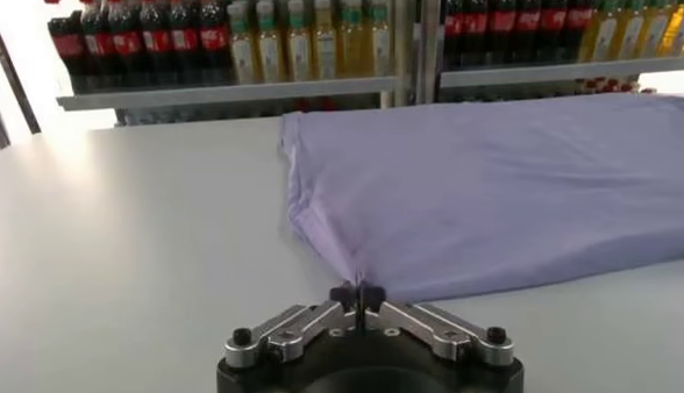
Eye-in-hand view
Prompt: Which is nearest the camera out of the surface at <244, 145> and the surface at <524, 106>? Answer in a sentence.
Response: Of the surface at <244, 145> and the surface at <524, 106>, the shallower in depth is the surface at <244, 145>.

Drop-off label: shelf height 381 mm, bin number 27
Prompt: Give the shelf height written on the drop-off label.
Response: 381 mm

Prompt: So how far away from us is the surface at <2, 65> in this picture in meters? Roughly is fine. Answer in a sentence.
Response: Relative to the camera, the surface at <2, 65> sits at a depth of 0.84 metres.

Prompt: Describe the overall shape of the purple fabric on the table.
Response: It is roughly a long rectangle, with one corner pulled to a point.

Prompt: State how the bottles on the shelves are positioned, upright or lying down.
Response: Standing upright

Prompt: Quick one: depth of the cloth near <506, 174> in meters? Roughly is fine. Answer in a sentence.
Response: Seen from the camera, the cloth near <506, 174> lies at a depth of 0.37 metres.

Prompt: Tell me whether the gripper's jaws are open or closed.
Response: The gripper's jaws are closed.

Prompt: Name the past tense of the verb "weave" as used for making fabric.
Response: The past tense of "weave" is "wove".

